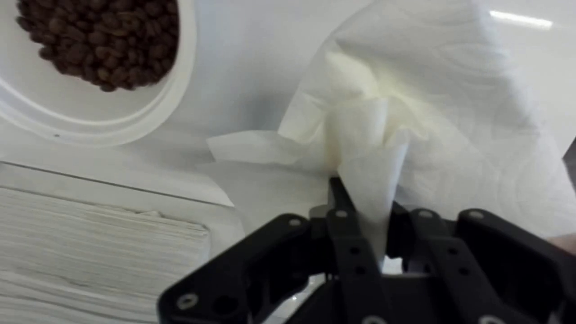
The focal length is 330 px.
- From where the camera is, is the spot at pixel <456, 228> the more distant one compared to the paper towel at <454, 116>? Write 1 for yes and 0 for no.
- 0
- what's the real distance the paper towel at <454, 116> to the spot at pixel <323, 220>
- Roughly 7.3cm
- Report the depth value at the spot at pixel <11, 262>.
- Roughly 24.0cm
